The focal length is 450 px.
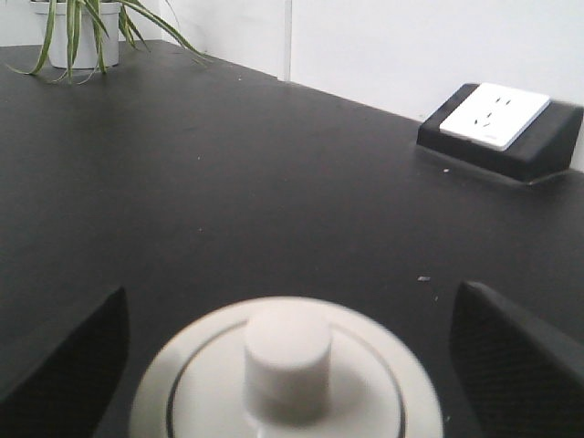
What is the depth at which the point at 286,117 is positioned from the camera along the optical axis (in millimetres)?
671

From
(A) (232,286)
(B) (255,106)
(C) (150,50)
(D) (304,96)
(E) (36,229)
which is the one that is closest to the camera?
(A) (232,286)

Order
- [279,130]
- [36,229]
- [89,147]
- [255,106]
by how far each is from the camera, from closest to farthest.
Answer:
[36,229] < [89,147] < [279,130] < [255,106]

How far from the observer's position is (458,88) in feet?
1.969

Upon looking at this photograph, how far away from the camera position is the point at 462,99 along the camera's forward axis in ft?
1.799

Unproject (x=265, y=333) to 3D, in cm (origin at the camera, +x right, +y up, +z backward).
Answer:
(-0.6, -3.1, -11.0)

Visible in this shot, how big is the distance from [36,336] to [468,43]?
1.988ft

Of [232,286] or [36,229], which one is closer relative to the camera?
[232,286]

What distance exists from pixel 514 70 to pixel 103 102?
594mm

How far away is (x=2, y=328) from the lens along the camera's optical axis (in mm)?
255

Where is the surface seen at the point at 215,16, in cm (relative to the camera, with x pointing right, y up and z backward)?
(-18.7, 47.7, -112.2)

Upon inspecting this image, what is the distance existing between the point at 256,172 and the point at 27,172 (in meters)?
0.233

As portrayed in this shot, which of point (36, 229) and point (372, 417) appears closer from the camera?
point (372, 417)

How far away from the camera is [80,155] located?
50.8 cm

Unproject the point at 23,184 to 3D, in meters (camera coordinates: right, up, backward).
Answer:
(-0.257, 0.021, -0.432)

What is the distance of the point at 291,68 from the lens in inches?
35.93

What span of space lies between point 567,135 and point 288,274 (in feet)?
1.173

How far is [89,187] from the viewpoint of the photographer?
1.410 ft

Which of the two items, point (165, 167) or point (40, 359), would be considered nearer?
point (40, 359)

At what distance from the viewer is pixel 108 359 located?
9.1cm

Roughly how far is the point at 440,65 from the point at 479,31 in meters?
0.070

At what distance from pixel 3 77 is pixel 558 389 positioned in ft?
3.392

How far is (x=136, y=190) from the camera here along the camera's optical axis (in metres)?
0.428
